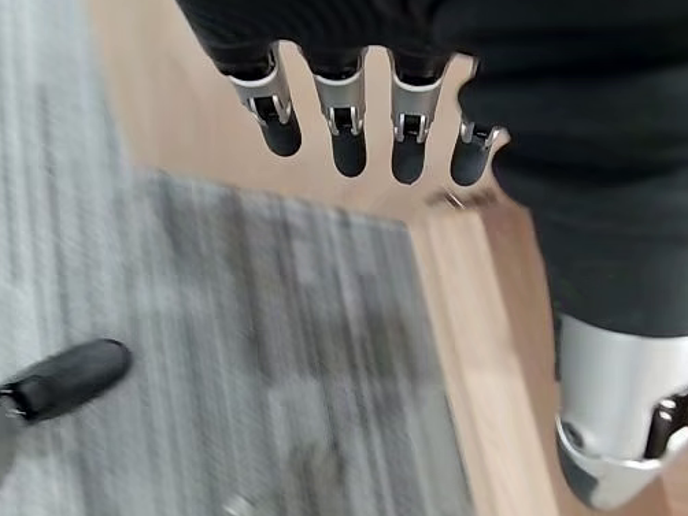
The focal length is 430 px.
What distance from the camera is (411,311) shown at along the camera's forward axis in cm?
65.0

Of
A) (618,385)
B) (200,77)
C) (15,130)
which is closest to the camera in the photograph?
(618,385)

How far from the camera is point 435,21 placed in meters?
0.057

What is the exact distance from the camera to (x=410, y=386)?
0.624 meters

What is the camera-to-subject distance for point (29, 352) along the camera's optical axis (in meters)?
0.494

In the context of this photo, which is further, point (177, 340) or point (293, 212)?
point (293, 212)

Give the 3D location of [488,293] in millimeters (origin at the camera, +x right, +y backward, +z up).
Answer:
(214, -616, -53)

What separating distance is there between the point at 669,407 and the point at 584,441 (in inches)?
0.59

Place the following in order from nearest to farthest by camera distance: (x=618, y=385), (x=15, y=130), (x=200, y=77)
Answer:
1. (x=618, y=385)
2. (x=200, y=77)
3. (x=15, y=130)

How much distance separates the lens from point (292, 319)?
594 millimetres

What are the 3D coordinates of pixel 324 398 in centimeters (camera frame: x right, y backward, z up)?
(-2.7, -58.3, -19.4)

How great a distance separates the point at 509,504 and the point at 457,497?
79 mm

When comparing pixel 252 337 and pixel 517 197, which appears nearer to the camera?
pixel 517 197

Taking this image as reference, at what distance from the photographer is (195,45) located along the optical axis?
1.015 feet

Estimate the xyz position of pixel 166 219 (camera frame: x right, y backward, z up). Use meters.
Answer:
(-0.224, -0.569, 0.048)

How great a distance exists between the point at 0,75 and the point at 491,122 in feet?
2.221

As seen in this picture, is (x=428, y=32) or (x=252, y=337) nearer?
(x=428, y=32)

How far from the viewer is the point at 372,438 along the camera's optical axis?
1.938ft

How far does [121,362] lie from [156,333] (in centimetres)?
4.8

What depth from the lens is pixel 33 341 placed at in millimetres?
497

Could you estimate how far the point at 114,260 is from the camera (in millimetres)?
540

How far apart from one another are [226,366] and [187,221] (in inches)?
7.66

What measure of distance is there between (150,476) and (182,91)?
0.416m
